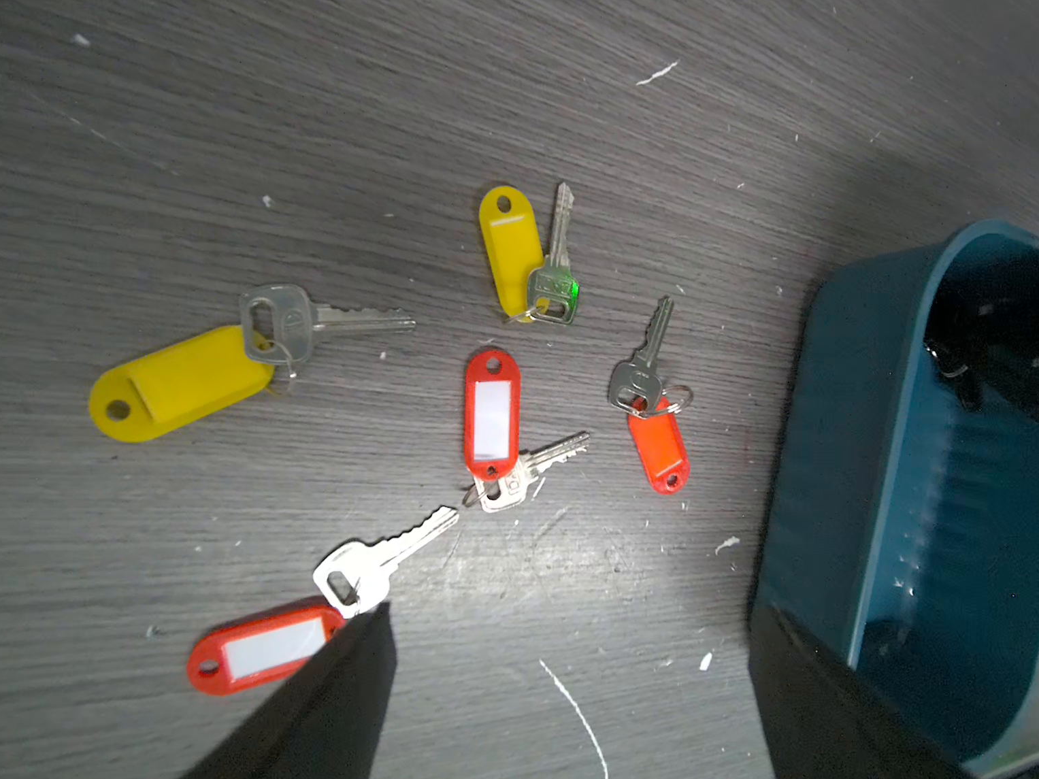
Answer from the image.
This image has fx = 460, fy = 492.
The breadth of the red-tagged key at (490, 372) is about 2.2 cm.
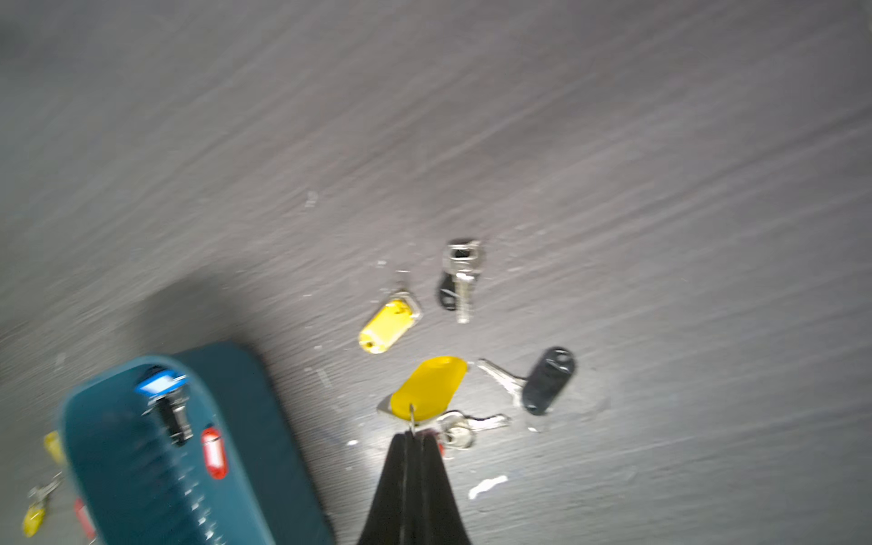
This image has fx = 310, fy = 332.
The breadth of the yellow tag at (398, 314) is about 2.4 cm.
